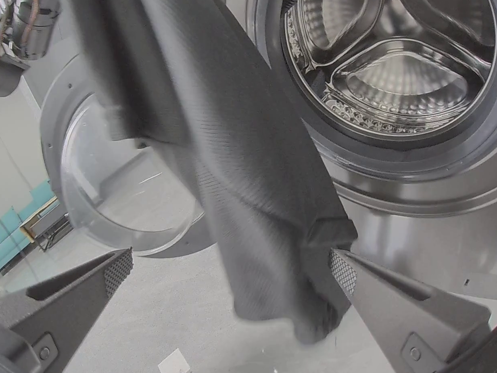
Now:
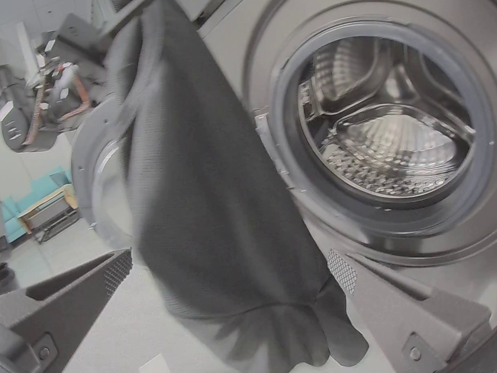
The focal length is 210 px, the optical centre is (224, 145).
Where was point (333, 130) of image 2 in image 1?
[330, 84]
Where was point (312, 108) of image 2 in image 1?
[304, 60]
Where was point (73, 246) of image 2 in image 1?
[75, 249]
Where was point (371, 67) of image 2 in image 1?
[363, 4]
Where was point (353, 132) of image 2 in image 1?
[352, 84]
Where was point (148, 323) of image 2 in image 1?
[152, 319]
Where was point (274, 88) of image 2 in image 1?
[255, 15]
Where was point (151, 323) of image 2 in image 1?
[155, 318]
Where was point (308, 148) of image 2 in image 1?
[305, 91]
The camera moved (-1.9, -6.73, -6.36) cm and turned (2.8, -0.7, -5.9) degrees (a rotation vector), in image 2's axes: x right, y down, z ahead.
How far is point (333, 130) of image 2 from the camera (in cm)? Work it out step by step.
Match in image 1: (330, 84)
Lens distortion: too large to triangulate
Depth ~ 59.7 cm
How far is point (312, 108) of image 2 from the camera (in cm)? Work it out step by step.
Match in image 1: (304, 60)
Lens distortion: too large to triangulate
Depth ~ 60.3 cm
